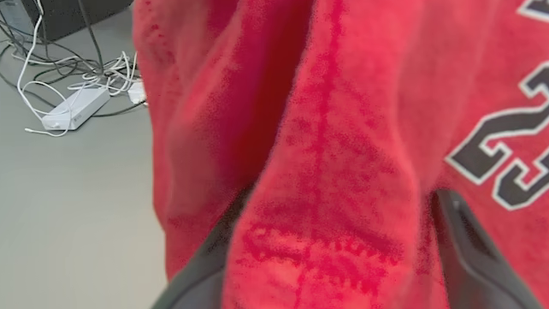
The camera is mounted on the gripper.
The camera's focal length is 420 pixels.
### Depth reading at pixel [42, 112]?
136 centimeters

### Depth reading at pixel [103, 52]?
176 centimeters

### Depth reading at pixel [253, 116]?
9 centimeters

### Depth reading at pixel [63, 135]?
122 centimeters

